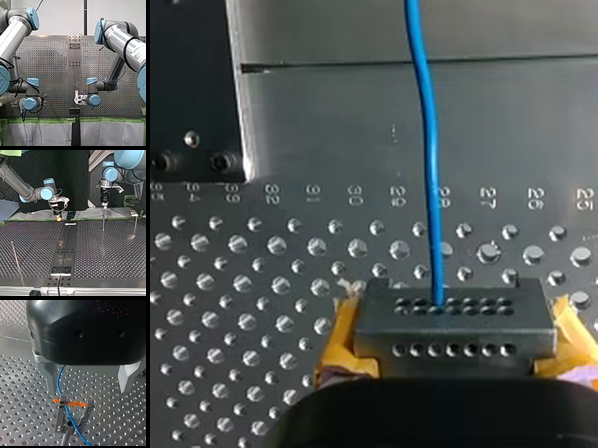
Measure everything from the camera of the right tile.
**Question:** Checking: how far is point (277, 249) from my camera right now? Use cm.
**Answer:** Estimated at 27 centimetres.

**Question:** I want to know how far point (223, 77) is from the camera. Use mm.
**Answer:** The depth is 256 millimetres.

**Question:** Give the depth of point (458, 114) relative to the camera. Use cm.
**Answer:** Point (458, 114) sits about 23 centimetres away.

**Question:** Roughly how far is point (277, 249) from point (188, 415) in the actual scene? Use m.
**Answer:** Around 0.11 metres.

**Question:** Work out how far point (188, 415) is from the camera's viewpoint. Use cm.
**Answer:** The depth is 31 centimetres.

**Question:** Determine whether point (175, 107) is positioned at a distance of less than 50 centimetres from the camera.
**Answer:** Yep

